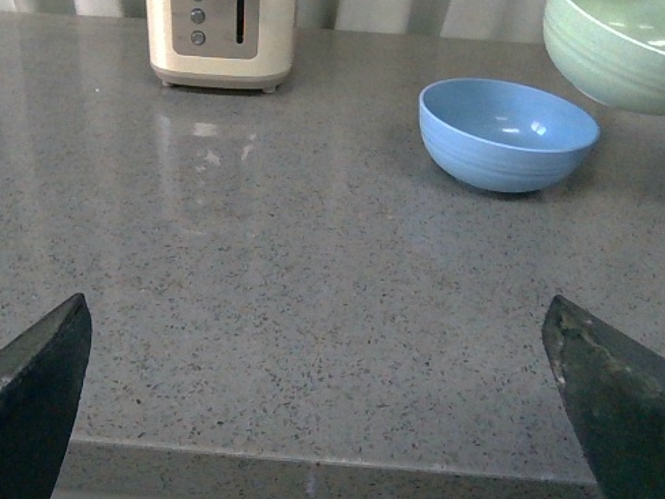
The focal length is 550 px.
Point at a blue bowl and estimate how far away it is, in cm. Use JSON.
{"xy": [523, 117], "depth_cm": 46.8}
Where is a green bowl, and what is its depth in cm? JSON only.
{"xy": [626, 62], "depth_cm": 34.2}
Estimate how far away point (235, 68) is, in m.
0.543
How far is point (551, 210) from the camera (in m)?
0.403
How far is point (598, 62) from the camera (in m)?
0.355
